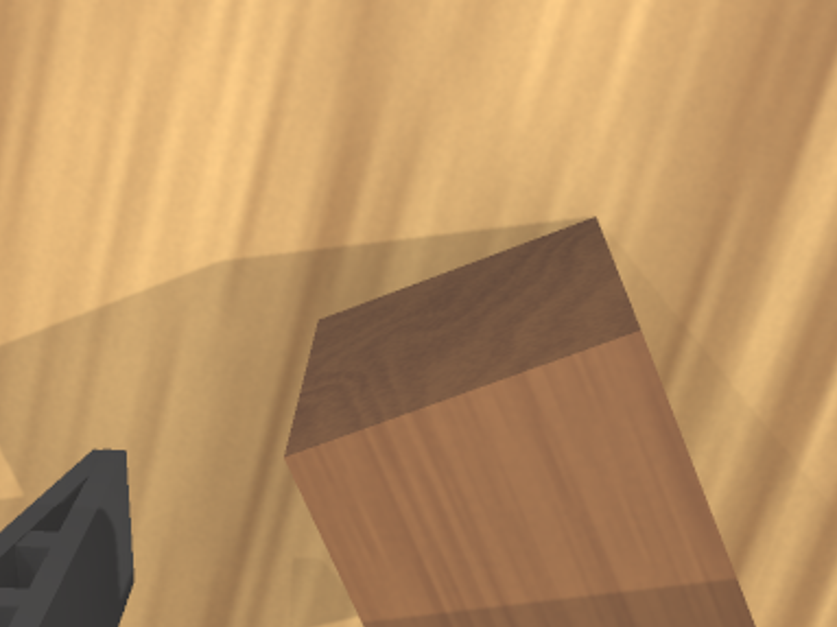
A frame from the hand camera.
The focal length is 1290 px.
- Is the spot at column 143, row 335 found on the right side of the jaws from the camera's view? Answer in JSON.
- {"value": false}
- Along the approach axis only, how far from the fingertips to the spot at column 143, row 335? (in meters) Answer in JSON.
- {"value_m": 0.016}
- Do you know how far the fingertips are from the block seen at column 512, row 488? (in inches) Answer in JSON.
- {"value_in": 0.6}
